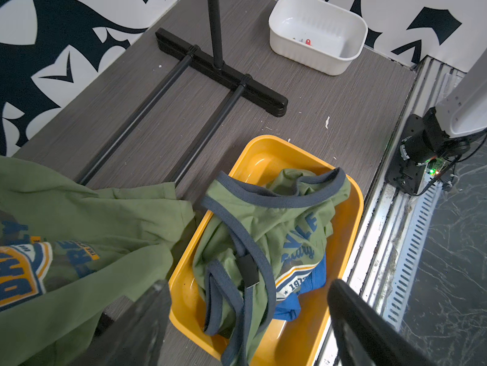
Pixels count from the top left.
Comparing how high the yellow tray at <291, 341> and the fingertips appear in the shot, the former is lower.
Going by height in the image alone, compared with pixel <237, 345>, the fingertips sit higher.
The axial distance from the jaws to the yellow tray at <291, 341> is 133 mm.
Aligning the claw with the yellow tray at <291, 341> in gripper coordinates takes 80 mm to the right and 310 mm down.
